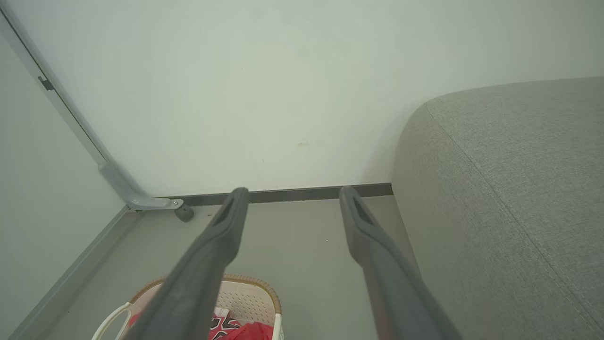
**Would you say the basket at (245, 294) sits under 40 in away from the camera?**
Yes

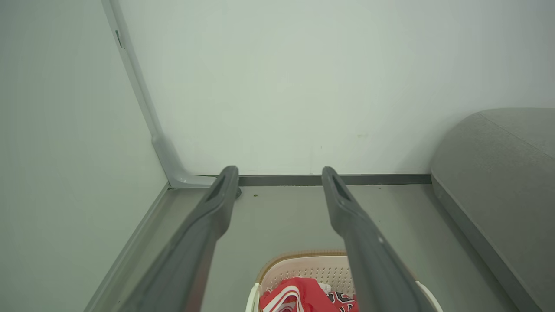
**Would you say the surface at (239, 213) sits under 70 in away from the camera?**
Yes

